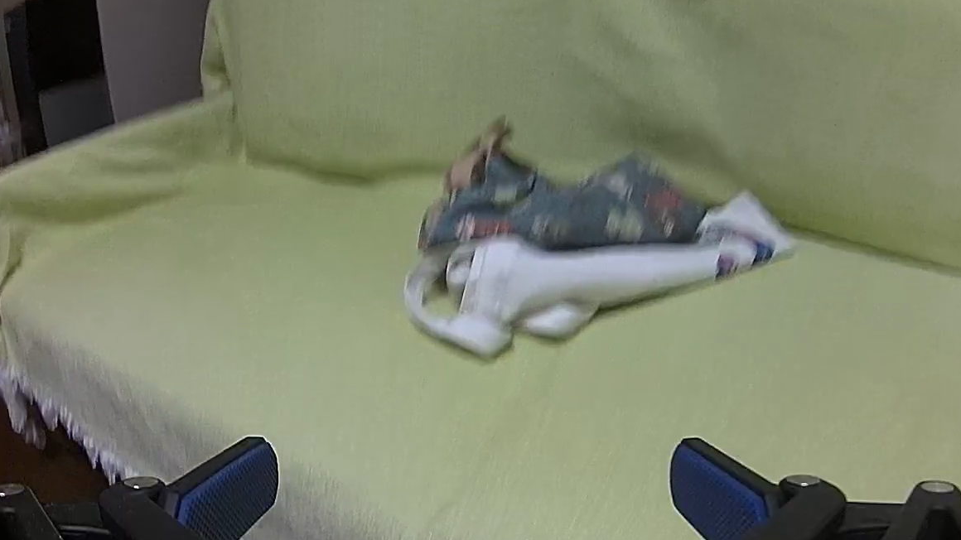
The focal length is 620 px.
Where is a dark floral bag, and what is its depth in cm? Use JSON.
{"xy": [559, 208], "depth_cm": 58.8}
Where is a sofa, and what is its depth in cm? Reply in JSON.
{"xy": [642, 34], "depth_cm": 70.2}
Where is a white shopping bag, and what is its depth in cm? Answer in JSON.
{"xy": [584, 278], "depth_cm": 55.0}
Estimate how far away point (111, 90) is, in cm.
213.8
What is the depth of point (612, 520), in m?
0.356
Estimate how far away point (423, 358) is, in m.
0.534
